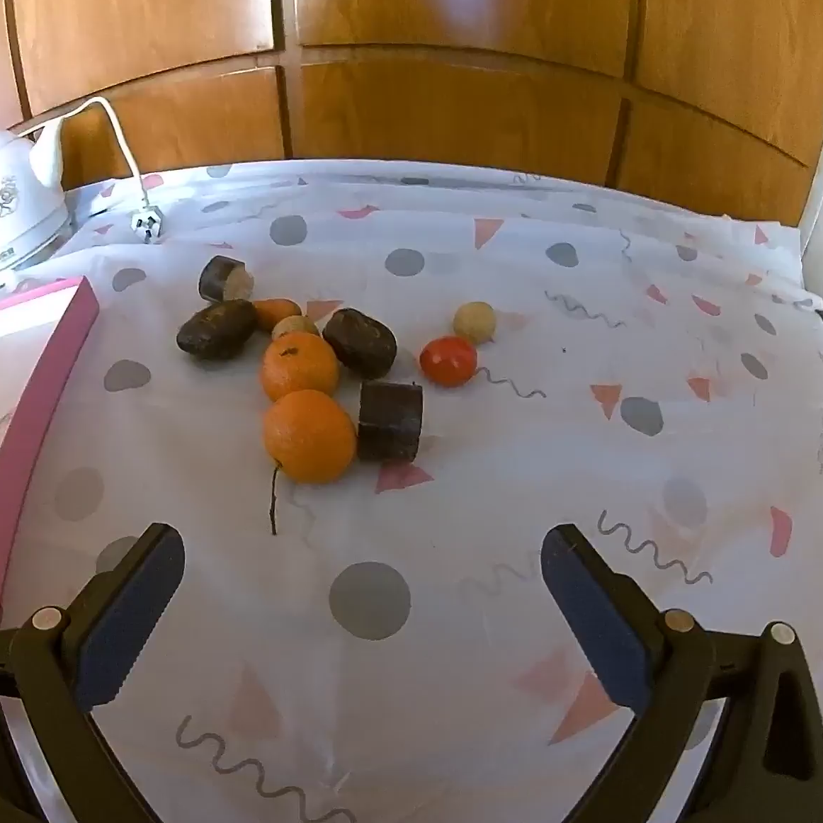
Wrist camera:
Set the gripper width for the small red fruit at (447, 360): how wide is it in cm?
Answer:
It measures about 3.1 centimeters.
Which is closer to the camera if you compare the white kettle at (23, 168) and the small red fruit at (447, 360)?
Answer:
Pretty sure it's the small red fruit.
